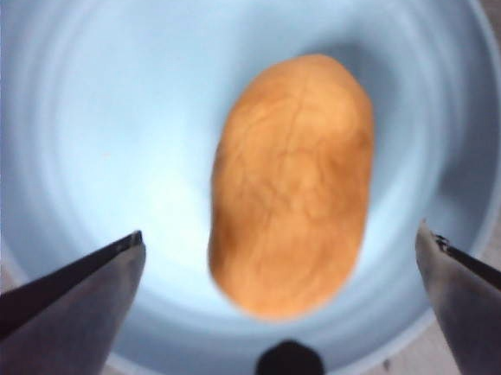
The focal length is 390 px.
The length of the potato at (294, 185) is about 82 millimeters.
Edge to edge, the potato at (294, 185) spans 50 millimeters.
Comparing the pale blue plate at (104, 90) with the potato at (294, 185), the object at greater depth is the pale blue plate.
